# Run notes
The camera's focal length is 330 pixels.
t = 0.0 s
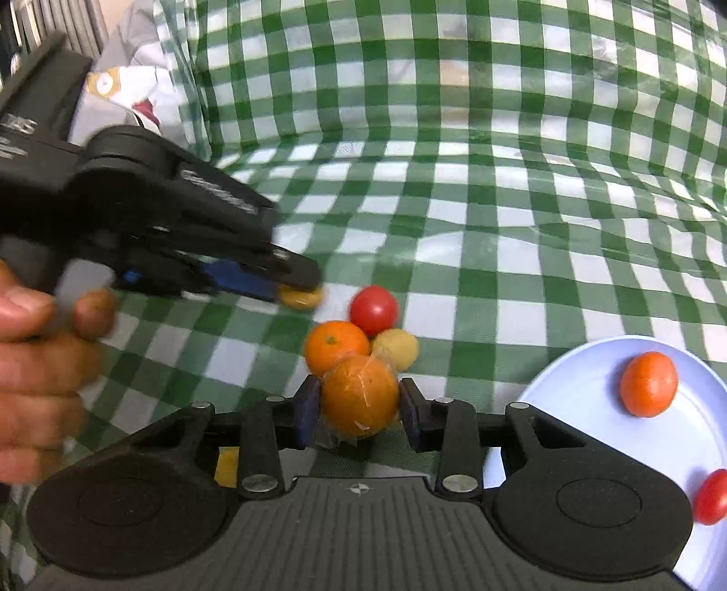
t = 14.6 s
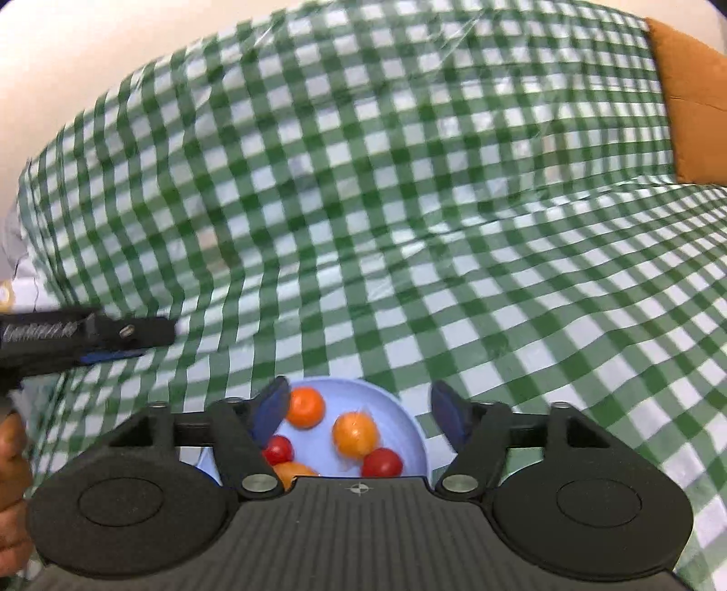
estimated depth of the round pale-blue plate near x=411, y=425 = 0.24 m
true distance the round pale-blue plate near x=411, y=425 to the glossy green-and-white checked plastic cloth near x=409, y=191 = 0.38 m
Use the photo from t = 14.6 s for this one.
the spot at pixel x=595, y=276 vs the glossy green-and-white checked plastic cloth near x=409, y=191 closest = the spot at pixel x=595, y=276
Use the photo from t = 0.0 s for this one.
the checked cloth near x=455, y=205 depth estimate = 0.28 m
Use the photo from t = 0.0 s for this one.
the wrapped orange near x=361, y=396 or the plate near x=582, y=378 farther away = the plate
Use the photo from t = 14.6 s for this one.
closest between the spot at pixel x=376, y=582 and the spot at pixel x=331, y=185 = the spot at pixel x=376, y=582
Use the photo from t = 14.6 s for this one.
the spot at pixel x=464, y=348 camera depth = 0.32 m
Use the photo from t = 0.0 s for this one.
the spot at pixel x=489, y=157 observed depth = 0.32 m
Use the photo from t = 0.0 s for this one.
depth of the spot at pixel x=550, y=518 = 0.04 m
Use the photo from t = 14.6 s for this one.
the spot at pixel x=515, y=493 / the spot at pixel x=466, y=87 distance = 0.57 m
